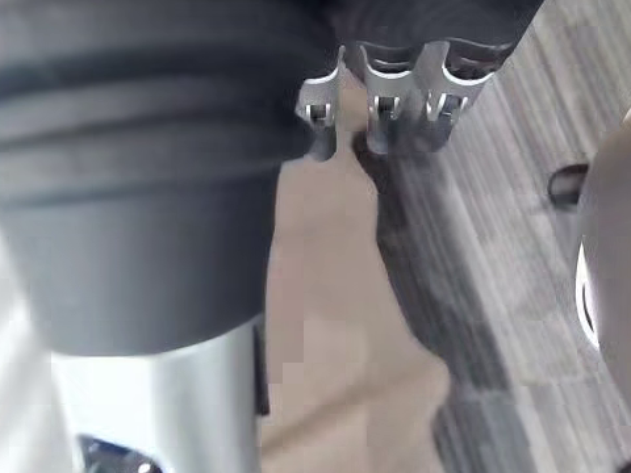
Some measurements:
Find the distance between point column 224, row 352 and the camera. 0.062 metres
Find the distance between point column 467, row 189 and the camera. 0.638 metres
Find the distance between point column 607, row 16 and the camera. 0.522 metres
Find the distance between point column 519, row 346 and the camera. 0.612 metres
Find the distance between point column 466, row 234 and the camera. 0.643 metres
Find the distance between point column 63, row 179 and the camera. 0.049 metres
